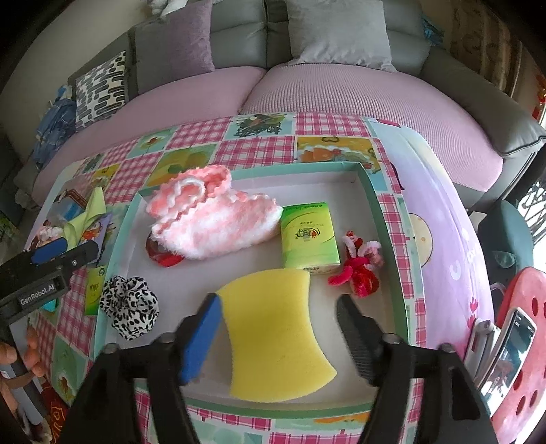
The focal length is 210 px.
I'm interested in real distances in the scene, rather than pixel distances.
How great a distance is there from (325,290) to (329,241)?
1.65 inches

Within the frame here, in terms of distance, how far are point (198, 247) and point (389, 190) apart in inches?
8.71

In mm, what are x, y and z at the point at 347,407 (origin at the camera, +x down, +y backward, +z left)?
(123, -113, -53)

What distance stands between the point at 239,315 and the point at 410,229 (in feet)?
0.62

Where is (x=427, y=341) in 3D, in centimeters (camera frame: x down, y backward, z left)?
(9.2, -13.9, -13.8)

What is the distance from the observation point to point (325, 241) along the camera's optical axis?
0.566 ft

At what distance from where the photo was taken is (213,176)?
20.0 centimetres

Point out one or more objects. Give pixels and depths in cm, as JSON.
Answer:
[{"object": "tray", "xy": [378, 221], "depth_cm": 17.8}]

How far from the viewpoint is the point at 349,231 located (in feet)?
0.59

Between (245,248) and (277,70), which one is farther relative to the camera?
(277,70)

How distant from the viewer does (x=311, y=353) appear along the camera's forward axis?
12.5 cm

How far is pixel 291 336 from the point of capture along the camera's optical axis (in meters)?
0.13

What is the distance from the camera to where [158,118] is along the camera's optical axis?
43.7cm

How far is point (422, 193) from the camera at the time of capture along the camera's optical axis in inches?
8.49

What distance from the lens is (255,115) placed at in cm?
34.8

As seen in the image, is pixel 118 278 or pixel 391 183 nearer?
pixel 118 278

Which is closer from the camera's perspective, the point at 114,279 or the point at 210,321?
the point at 210,321

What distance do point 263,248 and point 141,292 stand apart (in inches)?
5.03
